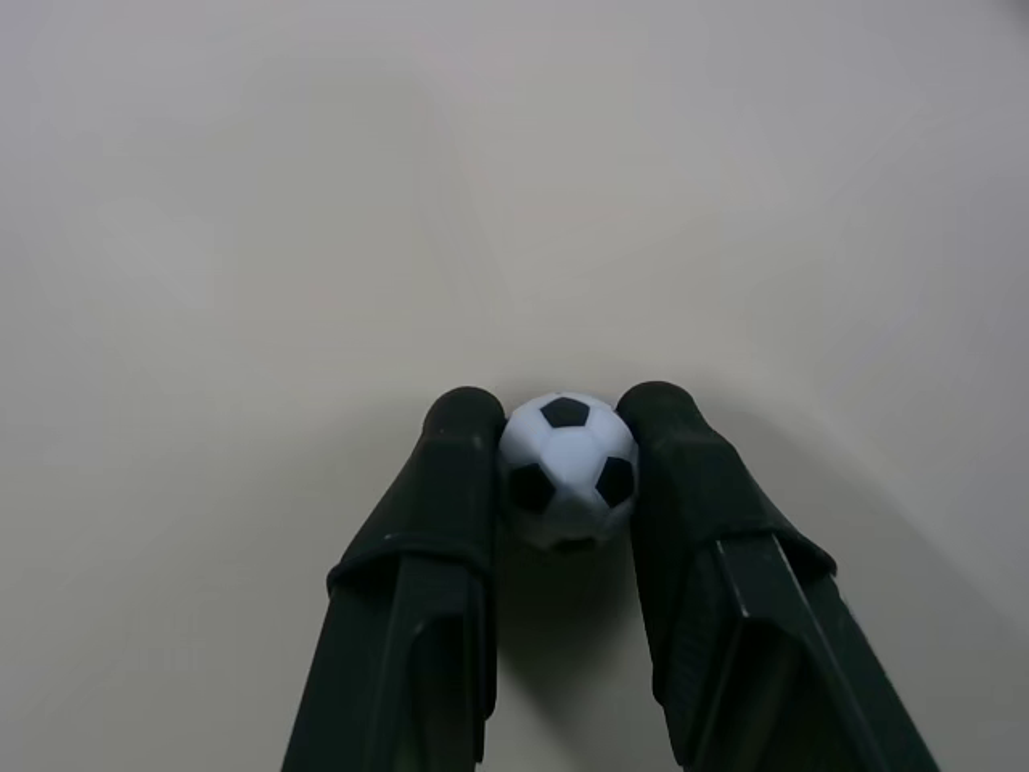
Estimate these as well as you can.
Prompt: What is the distance between the camera and the soccer ball at [568, 472]?
Response: 7.7 cm

Prompt: Give me the width of the soccer ball at [568, 472], please.
Response: 1.7 cm

